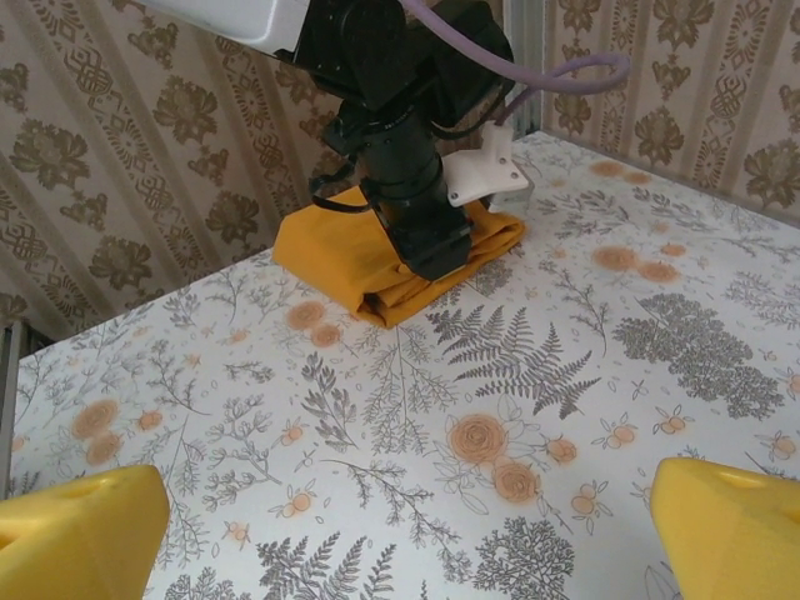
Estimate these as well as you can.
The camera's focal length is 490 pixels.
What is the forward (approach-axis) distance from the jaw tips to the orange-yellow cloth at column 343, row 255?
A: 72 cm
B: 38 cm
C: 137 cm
B: 38 cm
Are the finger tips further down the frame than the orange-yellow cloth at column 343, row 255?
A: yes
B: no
A: yes
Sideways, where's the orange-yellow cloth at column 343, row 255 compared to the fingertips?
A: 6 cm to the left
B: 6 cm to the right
A: 6 cm to the left
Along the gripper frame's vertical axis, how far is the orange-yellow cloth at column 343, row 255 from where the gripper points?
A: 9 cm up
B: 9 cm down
B: 9 cm down
